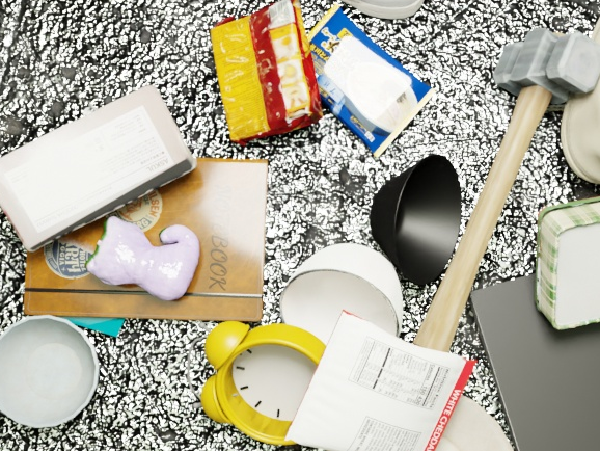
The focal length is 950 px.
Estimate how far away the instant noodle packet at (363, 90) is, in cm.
95.1
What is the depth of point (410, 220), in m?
0.889
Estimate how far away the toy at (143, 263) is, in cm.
91.6
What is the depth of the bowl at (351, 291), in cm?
89.6
